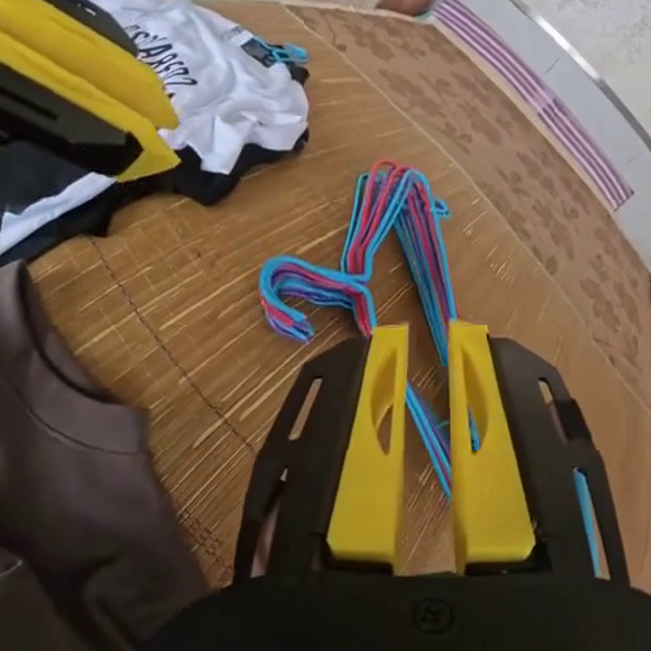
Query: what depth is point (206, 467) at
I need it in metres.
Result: 0.373 metres
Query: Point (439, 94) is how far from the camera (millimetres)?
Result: 1095 millimetres
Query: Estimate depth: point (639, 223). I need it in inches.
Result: 54.2 inches
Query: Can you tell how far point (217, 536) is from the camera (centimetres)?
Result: 34.3 centimetres
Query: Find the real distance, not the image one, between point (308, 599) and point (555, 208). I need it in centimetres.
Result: 142.3 centimetres
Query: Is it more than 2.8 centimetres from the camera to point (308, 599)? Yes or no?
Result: yes
